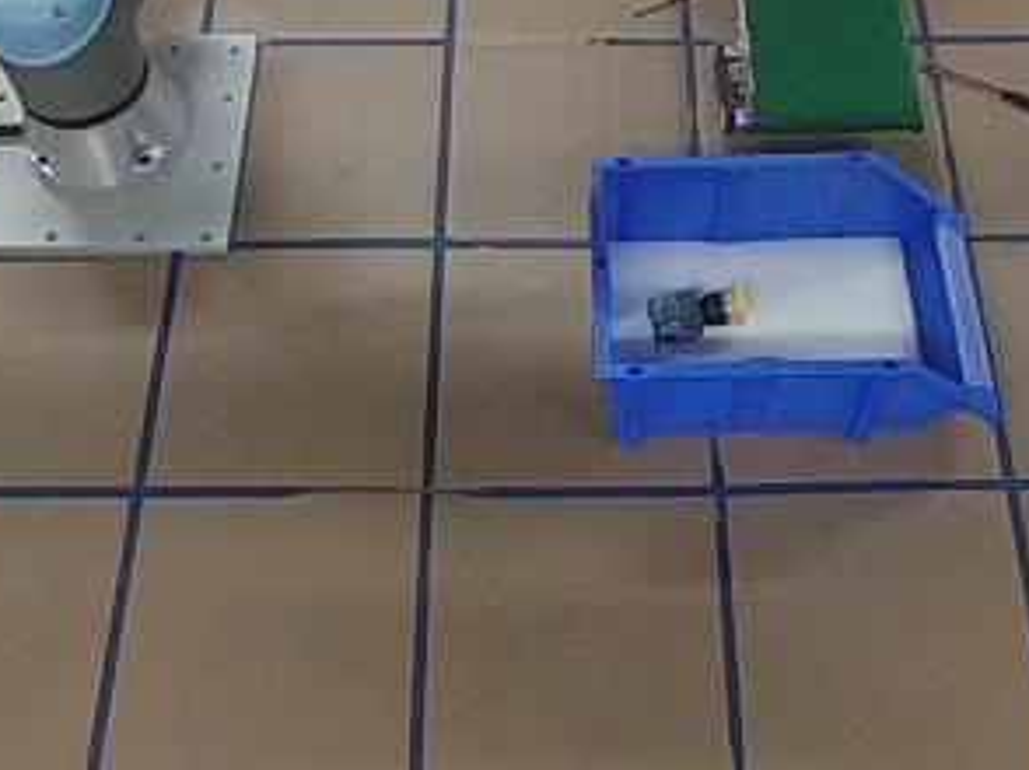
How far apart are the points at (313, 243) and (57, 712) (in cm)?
44.6
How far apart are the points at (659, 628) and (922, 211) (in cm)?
42.1
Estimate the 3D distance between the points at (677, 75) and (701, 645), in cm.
56.1
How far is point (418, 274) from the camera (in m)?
1.16
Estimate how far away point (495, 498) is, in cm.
105.9
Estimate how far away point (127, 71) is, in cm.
110.9
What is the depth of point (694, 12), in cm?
131.1
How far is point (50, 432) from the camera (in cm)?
108.7
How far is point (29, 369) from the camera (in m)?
1.12
